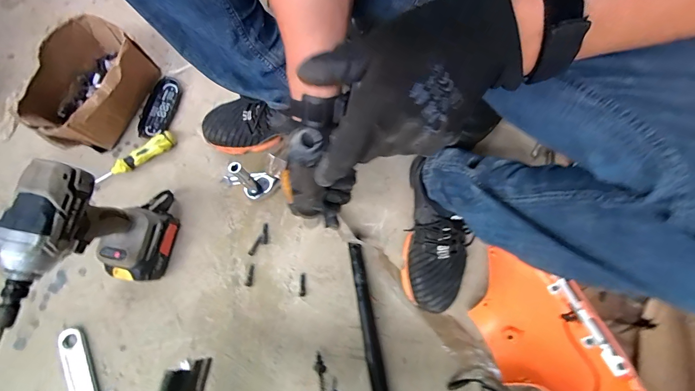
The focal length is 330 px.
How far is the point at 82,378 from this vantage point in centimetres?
52.6

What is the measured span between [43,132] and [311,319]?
0.536 m

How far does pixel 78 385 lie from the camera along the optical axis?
522 mm

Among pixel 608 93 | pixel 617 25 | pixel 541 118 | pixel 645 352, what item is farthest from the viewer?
pixel 645 352

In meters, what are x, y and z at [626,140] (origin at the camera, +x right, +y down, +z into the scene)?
(0.202, -0.040, 0.240)

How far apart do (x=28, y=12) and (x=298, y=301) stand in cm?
86.4

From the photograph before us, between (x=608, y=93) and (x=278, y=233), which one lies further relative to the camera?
(x=278, y=233)

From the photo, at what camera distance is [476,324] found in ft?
1.749

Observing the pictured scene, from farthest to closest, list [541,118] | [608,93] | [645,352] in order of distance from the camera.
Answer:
[645,352] → [541,118] → [608,93]

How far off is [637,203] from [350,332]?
0.429m

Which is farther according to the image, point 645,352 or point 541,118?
point 645,352

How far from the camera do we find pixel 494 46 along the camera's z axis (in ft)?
0.639

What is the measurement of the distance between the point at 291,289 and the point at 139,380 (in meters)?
0.275

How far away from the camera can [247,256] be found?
0.578m

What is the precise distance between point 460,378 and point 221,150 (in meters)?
0.568

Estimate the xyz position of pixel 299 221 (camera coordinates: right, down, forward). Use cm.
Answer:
(-8.5, 4.6, 58.8)

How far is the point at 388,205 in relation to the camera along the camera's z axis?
604 mm

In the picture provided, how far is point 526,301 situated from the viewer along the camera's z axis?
1.820 feet

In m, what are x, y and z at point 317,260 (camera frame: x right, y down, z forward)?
(-0.052, 0.114, 0.578)

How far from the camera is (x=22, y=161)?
635 millimetres

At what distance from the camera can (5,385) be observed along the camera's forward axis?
54.2cm

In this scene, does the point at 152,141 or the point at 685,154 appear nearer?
the point at 685,154

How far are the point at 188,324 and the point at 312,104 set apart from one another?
43.0 cm
